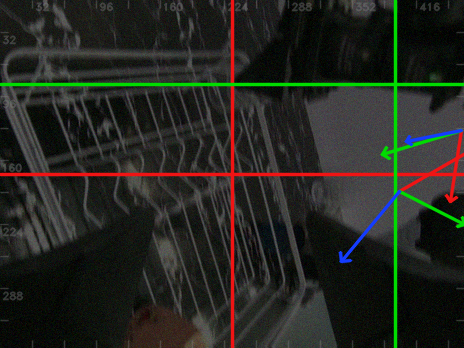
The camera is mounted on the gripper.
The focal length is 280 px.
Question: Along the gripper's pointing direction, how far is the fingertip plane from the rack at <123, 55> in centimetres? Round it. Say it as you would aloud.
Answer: Twenty-six centimetres

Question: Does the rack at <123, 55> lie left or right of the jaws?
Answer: Left

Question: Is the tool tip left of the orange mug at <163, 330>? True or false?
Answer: False

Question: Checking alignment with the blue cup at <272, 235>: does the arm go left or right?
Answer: Right

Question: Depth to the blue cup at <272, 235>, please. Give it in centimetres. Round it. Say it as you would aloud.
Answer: Fifty-seven centimetres

